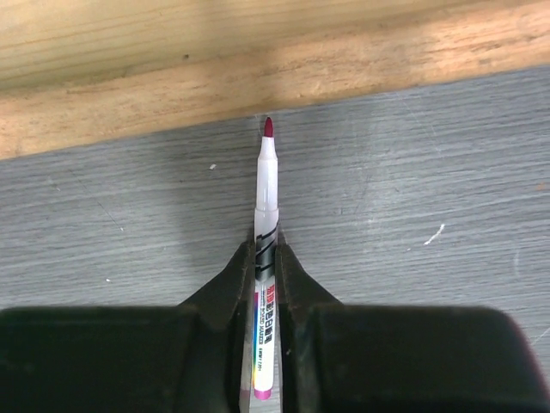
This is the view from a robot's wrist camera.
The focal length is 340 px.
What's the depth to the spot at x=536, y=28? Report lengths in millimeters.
Approx. 77 millimeters
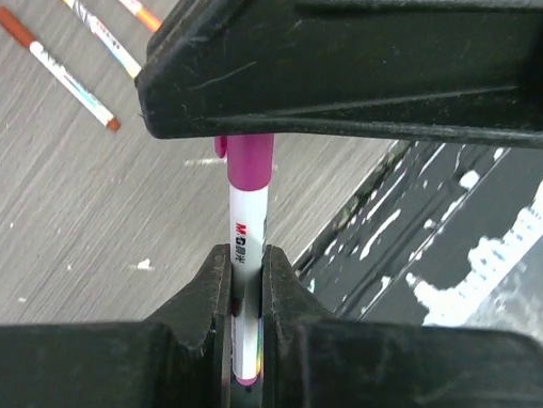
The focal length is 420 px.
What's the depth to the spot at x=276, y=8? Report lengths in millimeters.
Approx. 78 millimeters
